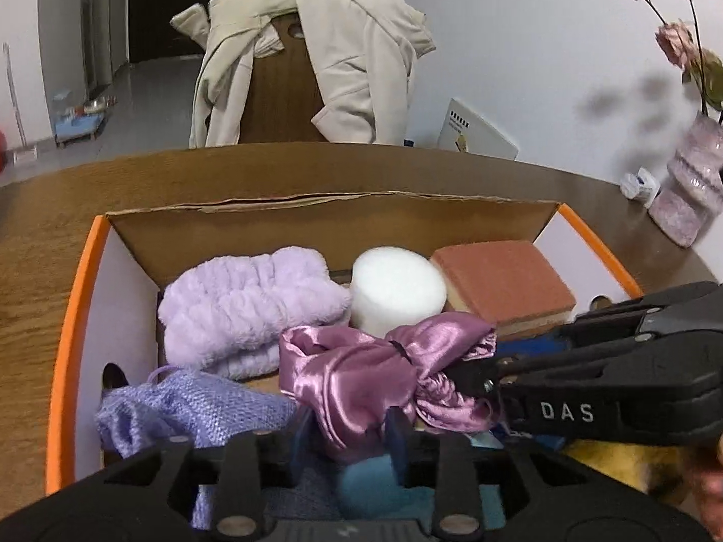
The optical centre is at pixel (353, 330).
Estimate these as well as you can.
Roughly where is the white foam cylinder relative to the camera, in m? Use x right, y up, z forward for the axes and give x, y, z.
(0.028, 0.021, 0.223)
